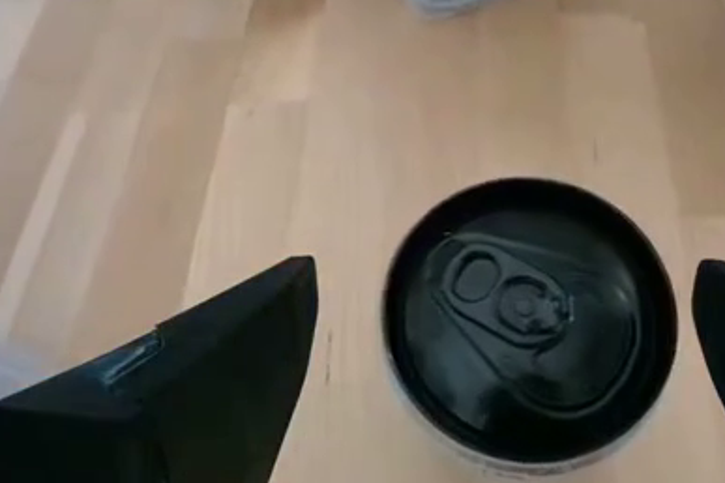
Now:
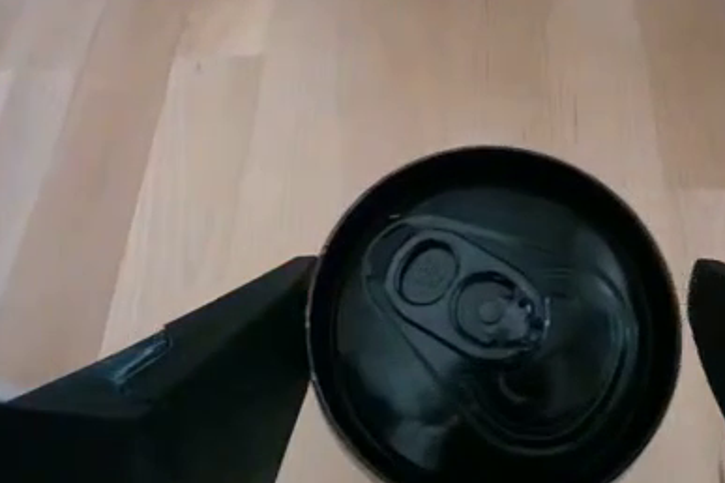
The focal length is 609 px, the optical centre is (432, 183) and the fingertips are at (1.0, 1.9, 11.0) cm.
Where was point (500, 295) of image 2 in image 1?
[534, 294]
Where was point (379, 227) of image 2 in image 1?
[436, 241]
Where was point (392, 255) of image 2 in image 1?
[447, 263]
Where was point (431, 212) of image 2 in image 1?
[477, 230]
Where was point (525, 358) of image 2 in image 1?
[554, 343]
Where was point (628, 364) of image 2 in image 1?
[636, 349]
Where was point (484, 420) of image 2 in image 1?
[521, 389]
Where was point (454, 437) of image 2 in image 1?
[497, 401]
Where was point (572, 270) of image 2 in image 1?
[591, 275]
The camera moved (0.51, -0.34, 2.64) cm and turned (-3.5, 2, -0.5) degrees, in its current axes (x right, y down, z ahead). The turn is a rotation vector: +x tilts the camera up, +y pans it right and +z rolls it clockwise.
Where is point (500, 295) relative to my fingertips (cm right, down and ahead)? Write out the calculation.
Same point in image 1: (534, 294)
Lens distortion: small
With the camera's turn undone = (534, 294) rotated by (3.5, -2, 0.5) degrees = (511, 256)
Parallax in y = 256 - 295 = -39 px
Pixels from centre = 256 - 183 = 73 px
Depth = (focal length * move down - pixels from centre * move ahead) / parallax = (609 * (-0.34) - 73 * 2.64) / (-39) = (-207.06 - 192.72) / (-39) = -399.78 / (-39) = 10.3 cm
Right of the camera = (x - centre x) * depth / focal length = (500 - 432) * 10.3 / 609 = 1.2 cm
Down from the camera = (y - centre y) * depth / focal length = (295 - 183) * 10.3 / 609 = 1.9 cm
Offset = (right, down, depth) - fingertips = (1.2, 1.9, 10.3) - (1.0, 1.9, 11.0) = (0.2, 0.0, -0.7) cm
Would the fingertips close on that exact spot? yes
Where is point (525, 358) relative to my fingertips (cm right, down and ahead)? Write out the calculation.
Same point in image 1: (554, 343)
Lens distortion: small
With the camera's turn undone = (554, 343) rotated by (3.5, -2, 0.5) degrees = (529, 304)
Parallax in y = 304 - 358 = -54 px
Pixels from centre = 304 - 183 = 121 px
Depth = (focal length * move down - pixels from centre * move ahead) / parallax = (609 * (-0.34) - 121 * 2.64) / (-54) = (-207.06 - 319.44) / (-54) = -526.5 / (-54) = 9.8 cm
Right of the camera = (x - centre x) * depth / focal length = (525 - 432) * 9.8 / 609 = 1.5 cm
Down from the camera = (y - centre y) * depth / focal length = (358 - 183) * 9.8 / 609 = 2.8 cm
Offset = (right, down, depth) - fingertips = (1.5, 2.8, 9.8) - (1.0, 1.9, 11.0) = (0.5, 0.9, -1.2) cm
Would the fingertips close on that exact spot? yes
